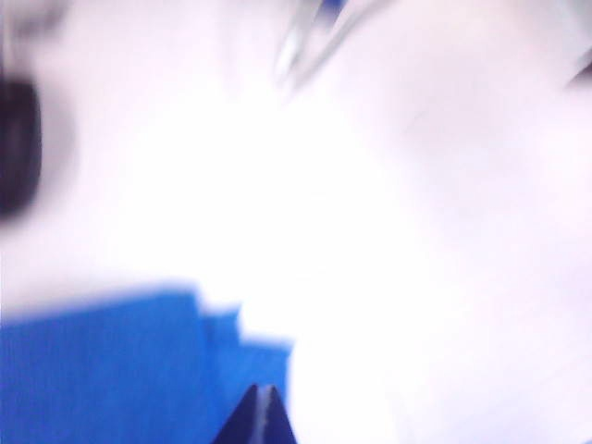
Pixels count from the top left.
Input: At what distance from the camera does the point at [317, 389] appear? Give it in cm. Answer in a sentence.
Output: Seen from the camera, the point at [317, 389] lies at a depth of 29.2 centimeters.
Input: From the camera, how far is the point at [308, 320]? Give it in cm. Answer in a sentence.
Output: Seen from the camera, the point at [308, 320] lies at a depth of 30.7 centimeters.
Input: Please estimate how far the point at [308, 320] lies from the point at [317, 389]. Give it in cm. Answer in a sentence.
Output: Measured point to point, the point at [308, 320] and the point at [317, 389] are 4.7 centimeters apart.
Input: Distance of the point at [240, 388] from the lens? Give it in cm. Answer in a sentence.
Output: The z-distance from the camera to the point at [240, 388] is 27.0 centimeters.
Input: Work out whether the point at [55, 58] or the point at [30, 314] is the more distant one. Answer in a sentence.
Output: Out of the point at [55, 58] and the point at [30, 314], the one further from the camera is the point at [55, 58].
Input: What is the distance between the camera and the point at [197, 406]? Give it in cm. Answer in a sentence.
Output: From the lens, the point at [197, 406] is about 25.5 centimeters away.
